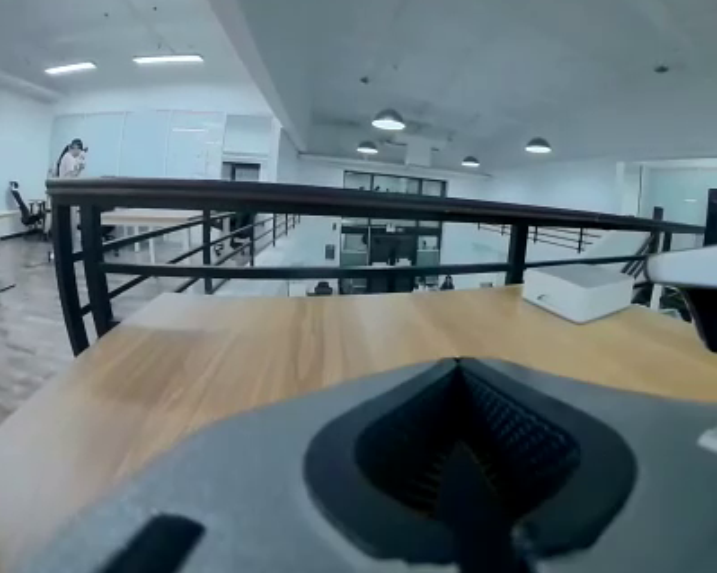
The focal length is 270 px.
Depth-wise, point (x=275, y=370) or point (x=259, y=326): which comes first? Tell me briefly.
That's point (x=275, y=370).
Need to know if the white box near (x=588, y=291) is further from the camera than point (x=214, y=175).
No.
Camera-wise, point (x=462, y=63) or point (x=372, y=354), which is closer? Tell me briefly.
Should be point (x=372, y=354).
the depth at point (x=545, y=96)? Tell me briefly.
Depth: 11.6ft.
What's the z-distance of point (x=637, y=108) from the camera? Tell me briefly.
That's 8.1ft.
